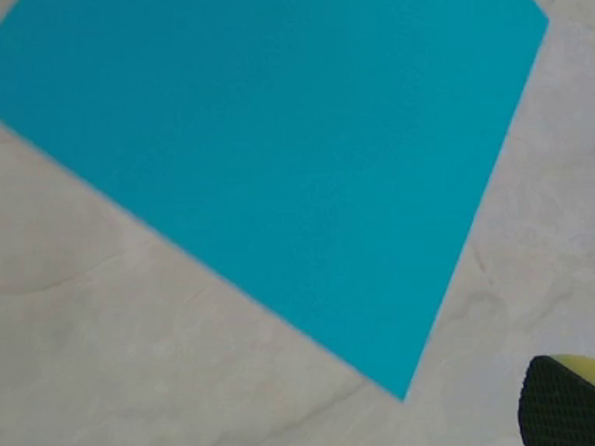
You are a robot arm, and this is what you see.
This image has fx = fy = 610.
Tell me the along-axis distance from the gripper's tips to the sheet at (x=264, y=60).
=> 12.6 centimeters
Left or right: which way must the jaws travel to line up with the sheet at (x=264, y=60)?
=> right
